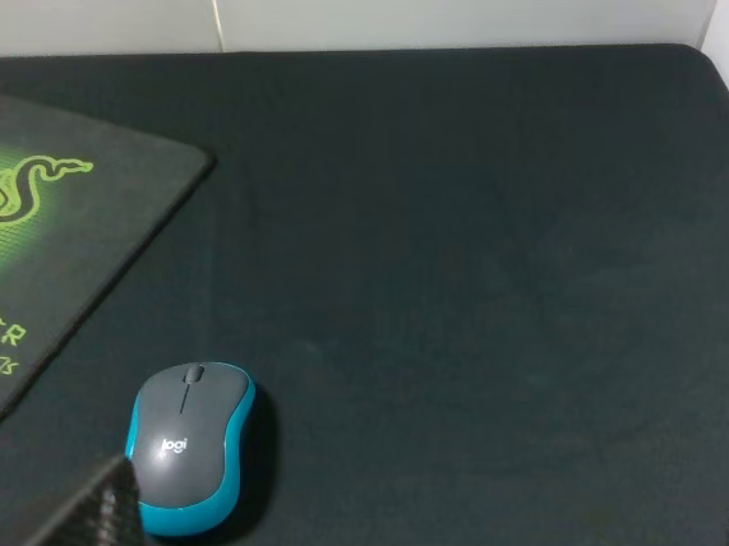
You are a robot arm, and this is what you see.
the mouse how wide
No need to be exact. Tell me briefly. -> Close to 2 inches.
